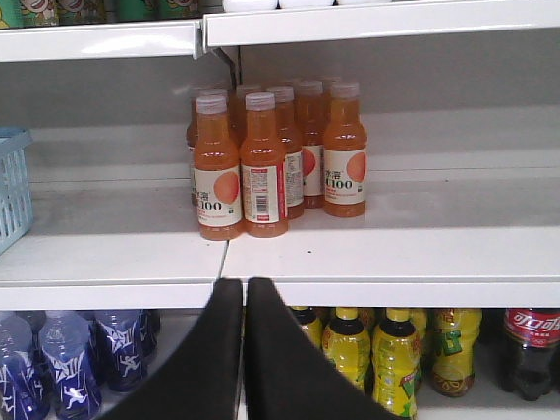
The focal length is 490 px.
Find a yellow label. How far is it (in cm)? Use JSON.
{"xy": [395, 354], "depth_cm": 66.6}
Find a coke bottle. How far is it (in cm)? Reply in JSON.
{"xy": [531, 330], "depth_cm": 71.2}
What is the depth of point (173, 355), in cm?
8.2
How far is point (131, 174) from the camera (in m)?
0.91
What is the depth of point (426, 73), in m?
0.81
